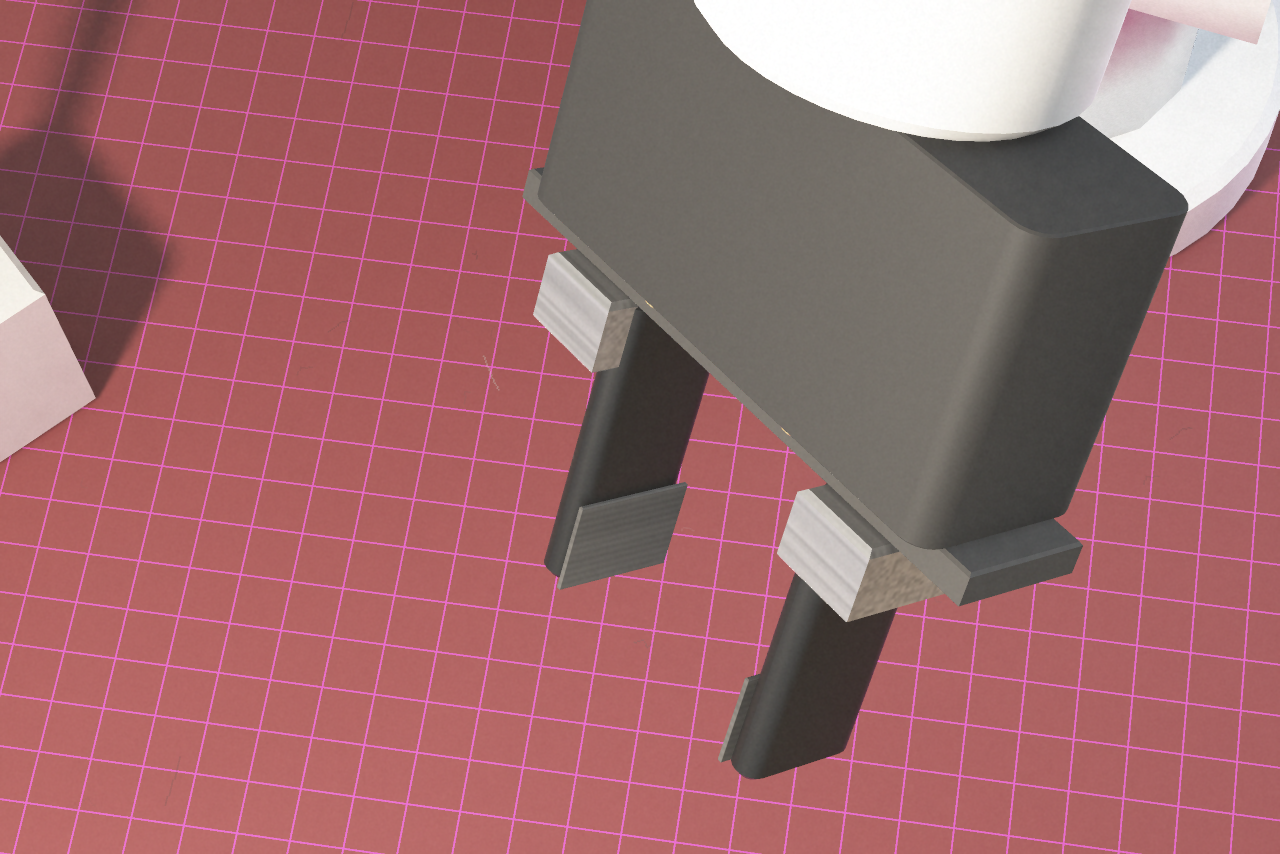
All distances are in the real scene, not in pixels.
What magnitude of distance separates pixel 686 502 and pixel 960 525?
0.438m

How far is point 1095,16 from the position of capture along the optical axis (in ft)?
1.223

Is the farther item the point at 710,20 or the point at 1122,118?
the point at 1122,118

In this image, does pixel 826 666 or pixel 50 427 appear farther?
pixel 50 427

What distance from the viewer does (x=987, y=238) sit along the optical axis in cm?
36.7

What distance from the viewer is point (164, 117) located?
2.900ft

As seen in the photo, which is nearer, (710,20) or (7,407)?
(710,20)

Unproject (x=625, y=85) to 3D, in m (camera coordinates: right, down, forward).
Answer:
(-0.002, -0.051, 0.421)

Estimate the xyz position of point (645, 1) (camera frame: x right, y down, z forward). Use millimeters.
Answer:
(1, -62, 413)

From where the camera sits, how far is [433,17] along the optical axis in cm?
89.6

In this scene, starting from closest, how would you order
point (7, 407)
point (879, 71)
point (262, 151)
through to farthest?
point (879, 71), point (7, 407), point (262, 151)

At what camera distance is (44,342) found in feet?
2.624

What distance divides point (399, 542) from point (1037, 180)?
1.544 feet

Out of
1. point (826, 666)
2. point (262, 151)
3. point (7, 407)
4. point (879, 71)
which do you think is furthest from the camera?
point (262, 151)

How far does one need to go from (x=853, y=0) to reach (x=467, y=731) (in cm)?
46.3

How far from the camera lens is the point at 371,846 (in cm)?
78.6

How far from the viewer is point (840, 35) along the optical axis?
1.205 ft

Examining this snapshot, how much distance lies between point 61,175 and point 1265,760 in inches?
15.83

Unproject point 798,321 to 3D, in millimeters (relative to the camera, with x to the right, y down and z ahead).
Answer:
(22, -15, 399)

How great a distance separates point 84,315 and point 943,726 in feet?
0.938

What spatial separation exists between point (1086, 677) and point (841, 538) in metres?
0.415

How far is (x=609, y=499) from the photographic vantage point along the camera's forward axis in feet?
1.513

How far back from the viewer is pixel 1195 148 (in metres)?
0.829
